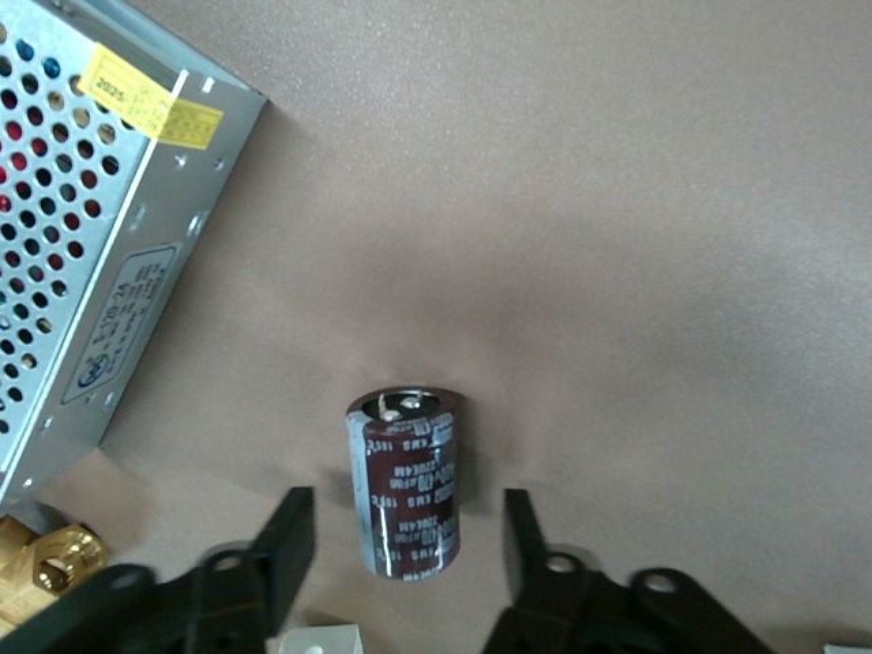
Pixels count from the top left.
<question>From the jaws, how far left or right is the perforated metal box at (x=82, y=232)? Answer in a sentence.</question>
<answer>The side-to-side move that centers the gripper on the perforated metal box at (x=82, y=232) is 7 cm to the left.</answer>
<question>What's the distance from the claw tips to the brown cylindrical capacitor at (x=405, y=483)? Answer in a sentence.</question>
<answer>The distance from the fingertips to the brown cylindrical capacitor at (x=405, y=483) is 4 cm.</answer>
